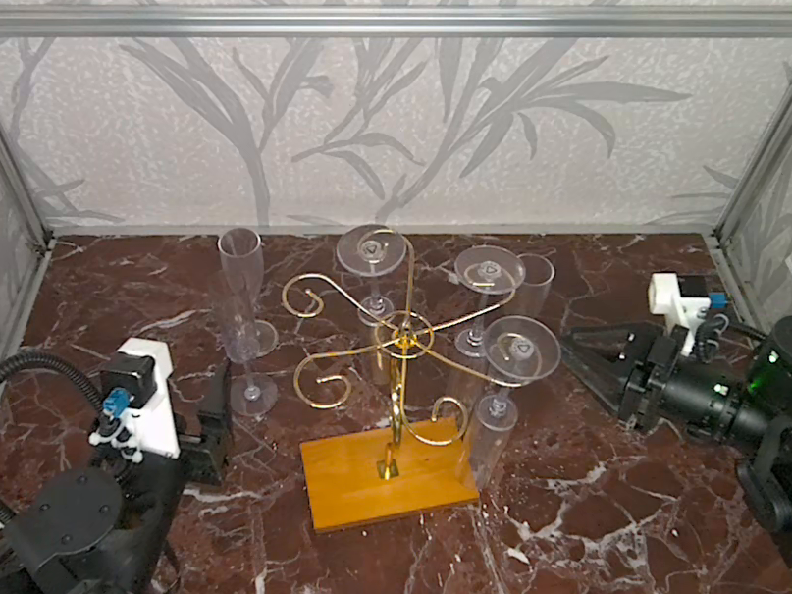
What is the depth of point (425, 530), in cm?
90.5
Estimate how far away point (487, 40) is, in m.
1.02
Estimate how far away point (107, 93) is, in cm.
107.4
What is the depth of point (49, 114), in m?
1.09
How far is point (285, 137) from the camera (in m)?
1.14
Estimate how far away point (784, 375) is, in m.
0.53
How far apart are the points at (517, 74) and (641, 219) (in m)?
0.40
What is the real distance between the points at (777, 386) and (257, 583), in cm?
60.6
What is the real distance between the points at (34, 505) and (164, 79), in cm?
75.1
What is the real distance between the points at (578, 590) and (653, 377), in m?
0.39
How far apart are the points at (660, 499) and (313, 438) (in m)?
0.46
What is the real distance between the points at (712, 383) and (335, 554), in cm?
49.6
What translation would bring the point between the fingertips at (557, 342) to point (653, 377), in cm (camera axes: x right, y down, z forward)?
5.2, 2.3, -8.8
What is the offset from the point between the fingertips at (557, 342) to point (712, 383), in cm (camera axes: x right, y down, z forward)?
10.7, 2.9, -7.6
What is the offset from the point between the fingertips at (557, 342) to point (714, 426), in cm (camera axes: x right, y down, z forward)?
10.7, 6.4, -7.9
